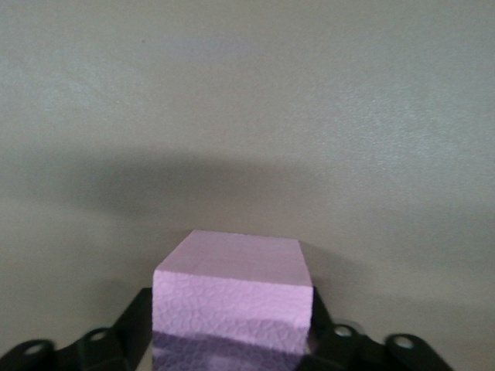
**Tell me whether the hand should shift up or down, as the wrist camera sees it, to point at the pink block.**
Up.

